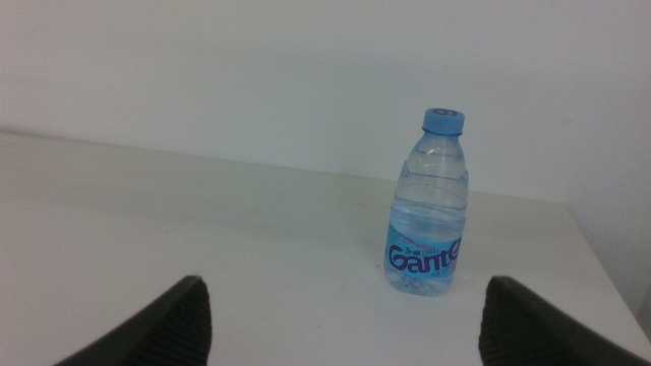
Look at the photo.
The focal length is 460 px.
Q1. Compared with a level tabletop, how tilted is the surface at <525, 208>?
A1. 0 degrees

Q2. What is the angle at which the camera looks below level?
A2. 24 degrees

